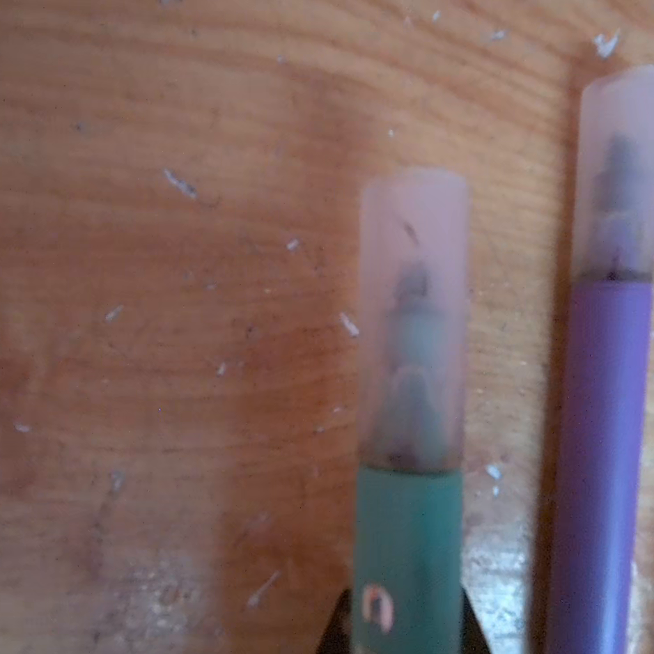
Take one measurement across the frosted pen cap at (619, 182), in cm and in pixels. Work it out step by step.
Actual span ≈ 3.7 cm
Opposite edges: (614, 279), (625, 71)
Apparent span = √((625 − 614)² + (279 − 71)²) = 208 px
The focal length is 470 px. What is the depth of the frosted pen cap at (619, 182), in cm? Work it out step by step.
Distance = focal length × actual span ÷ apparent span = 470 × 3.7 ÷ 208 = 8.4 cm
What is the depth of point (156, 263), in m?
0.09
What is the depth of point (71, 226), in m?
0.09
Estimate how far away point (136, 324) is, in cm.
8.8
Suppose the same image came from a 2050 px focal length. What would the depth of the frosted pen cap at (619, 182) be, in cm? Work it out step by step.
Distance = focal length × actual span ÷ apparent span = 2050 × 3.7 ÷ 208 = 36.5 cm
